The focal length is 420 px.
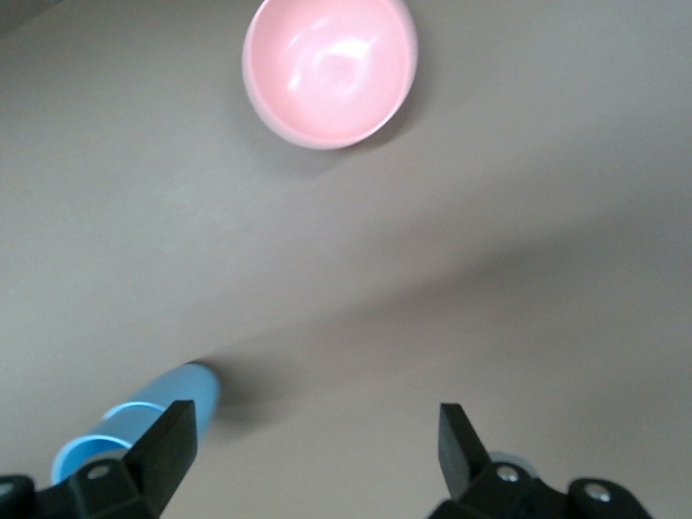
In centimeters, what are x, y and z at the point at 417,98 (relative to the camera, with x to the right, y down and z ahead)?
(6.4, -15.0, 38.6)

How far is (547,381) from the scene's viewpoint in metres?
0.42

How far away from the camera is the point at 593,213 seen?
1.298ft

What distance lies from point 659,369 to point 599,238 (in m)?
0.15

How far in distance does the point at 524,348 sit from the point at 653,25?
1.033 ft

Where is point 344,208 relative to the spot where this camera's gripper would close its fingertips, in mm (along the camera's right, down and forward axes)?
(7, -111, 243)

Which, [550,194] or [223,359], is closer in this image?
[550,194]

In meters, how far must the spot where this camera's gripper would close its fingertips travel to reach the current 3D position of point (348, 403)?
0.29

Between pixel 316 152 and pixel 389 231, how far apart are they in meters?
0.10

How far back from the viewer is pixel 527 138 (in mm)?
388

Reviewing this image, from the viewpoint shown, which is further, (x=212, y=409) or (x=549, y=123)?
(x=212, y=409)

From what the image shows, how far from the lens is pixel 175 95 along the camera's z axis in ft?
1.30

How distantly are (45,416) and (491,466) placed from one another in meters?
0.53

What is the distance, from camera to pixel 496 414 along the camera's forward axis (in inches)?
17.09

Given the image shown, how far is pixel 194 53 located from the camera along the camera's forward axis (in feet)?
1.27

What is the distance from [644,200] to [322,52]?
33.0 centimetres

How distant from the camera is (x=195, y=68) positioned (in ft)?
1.28

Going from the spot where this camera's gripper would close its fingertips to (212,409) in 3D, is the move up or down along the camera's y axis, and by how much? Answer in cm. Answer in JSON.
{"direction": "down", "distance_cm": 8.7}

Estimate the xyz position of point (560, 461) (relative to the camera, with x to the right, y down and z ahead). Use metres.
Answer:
(0.225, 0.212, 0.439)

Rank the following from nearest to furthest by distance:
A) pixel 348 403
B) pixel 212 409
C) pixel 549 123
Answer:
pixel 549 123
pixel 212 409
pixel 348 403

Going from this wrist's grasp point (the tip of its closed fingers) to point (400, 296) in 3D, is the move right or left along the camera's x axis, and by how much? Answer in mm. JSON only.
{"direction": "right", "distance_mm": 63}

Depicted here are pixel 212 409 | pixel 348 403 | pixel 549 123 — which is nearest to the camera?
pixel 549 123

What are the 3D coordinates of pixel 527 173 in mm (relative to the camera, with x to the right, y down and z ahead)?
(168, -83, 393)

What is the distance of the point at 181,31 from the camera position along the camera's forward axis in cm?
38.5

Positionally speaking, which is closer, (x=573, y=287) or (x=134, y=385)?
(x=573, y=287)

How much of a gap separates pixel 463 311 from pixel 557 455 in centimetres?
18.9

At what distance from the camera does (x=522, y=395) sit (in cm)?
42.9
